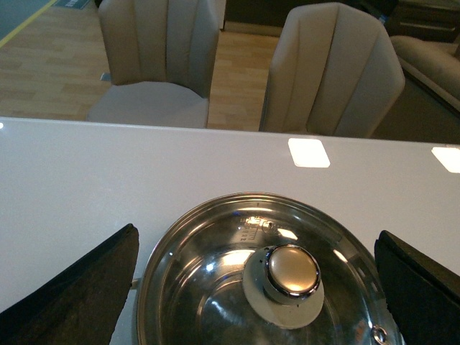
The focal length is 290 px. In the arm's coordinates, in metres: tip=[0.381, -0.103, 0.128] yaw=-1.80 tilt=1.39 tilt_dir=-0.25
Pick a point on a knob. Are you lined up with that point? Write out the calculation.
Knob: at (291, 270)
Spot straight below the gripper: below the picture
Offset right in the picture ~ 0.055 m
Offset up in the picture ~ 0.057 m
Picture right, in the arm's axes = (cos(yaw), sin(yaw)) = (cos(-1.80), sin(-1.80)) = (-0.227, -0.974)
Picture up, in the arm's axes = (-sin(yaw), cos(yaw)) = (0.974, -0.227)
Move = offset right * picture right + offset up * picture up = 0.055 * (-0.227, -0.974) + 0.057 * (0.974, -0.227) = (0.043, -0.067) m
New position = tip + move = (0.381, -0.103) + (0.043, -0.067) = (0.424, -0.170) m
Length of the move = sqrt(0.043**2 + (-0.067)**2) = 0.080 m
Lined up (within 0.02 m)? 0.080 >= 0.02, so no
